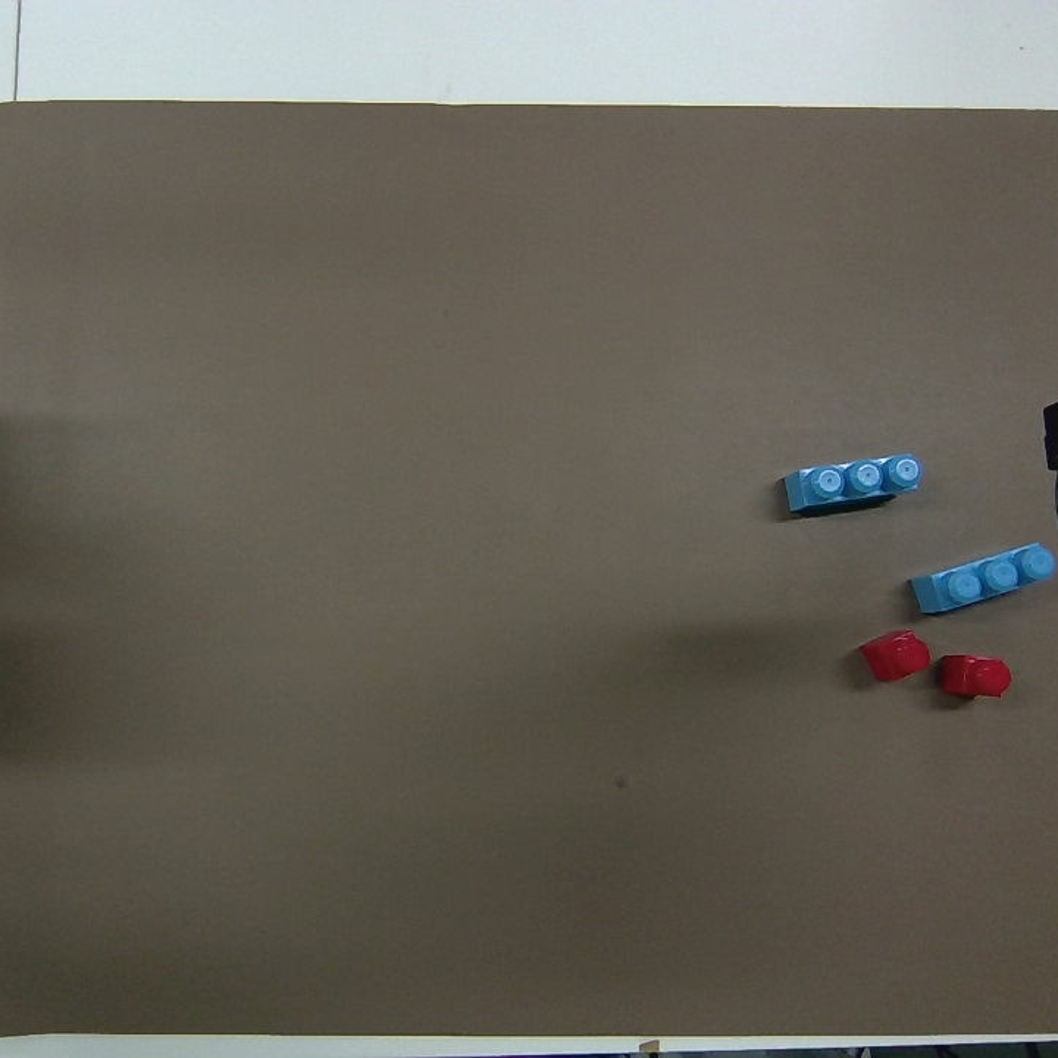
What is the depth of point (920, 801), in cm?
83.7
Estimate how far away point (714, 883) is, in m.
0.822
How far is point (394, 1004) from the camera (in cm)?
81.3
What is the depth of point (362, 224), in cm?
88.8
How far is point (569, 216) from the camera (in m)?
0.887
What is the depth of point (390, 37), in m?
0.912
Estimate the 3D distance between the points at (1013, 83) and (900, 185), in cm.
14.7
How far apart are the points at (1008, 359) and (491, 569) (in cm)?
48.9
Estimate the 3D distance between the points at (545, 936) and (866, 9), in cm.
86.4
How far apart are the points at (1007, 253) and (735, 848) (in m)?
0.569
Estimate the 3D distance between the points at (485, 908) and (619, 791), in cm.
14.5
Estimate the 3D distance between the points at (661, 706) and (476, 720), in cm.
15.5
